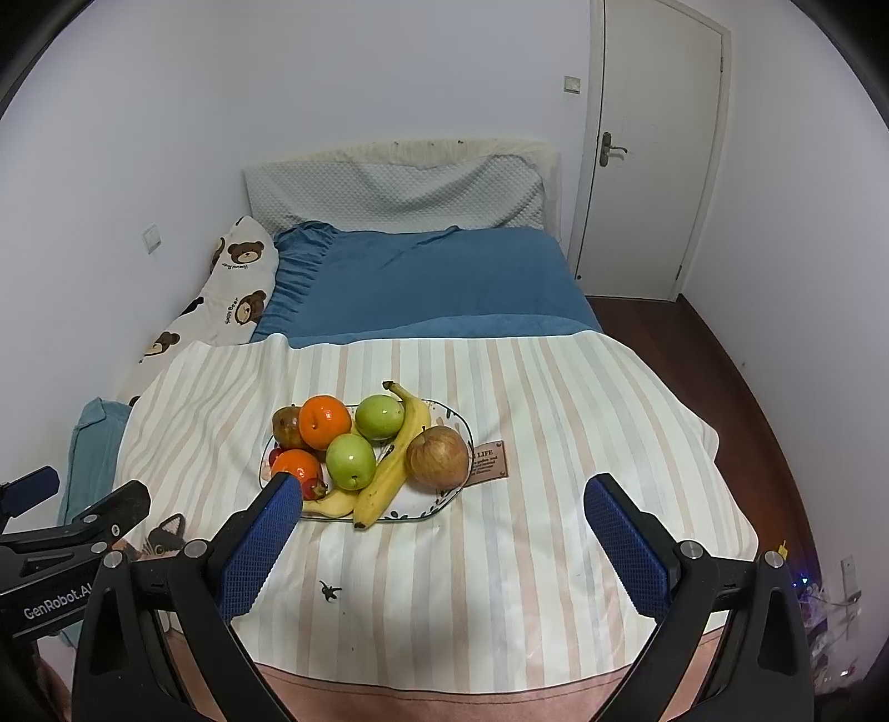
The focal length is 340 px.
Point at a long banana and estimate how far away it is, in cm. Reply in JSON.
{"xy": [398, 461], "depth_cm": 36.2}
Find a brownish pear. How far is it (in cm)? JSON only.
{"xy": [286, 425], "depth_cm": 38.2}
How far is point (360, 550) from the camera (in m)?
0.322
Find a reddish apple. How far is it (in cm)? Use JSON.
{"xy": [438, 457], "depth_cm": 32.6}
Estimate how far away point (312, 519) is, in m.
0.347
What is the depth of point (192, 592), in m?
0.047
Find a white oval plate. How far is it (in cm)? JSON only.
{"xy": [439, 500], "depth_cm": 35.3}
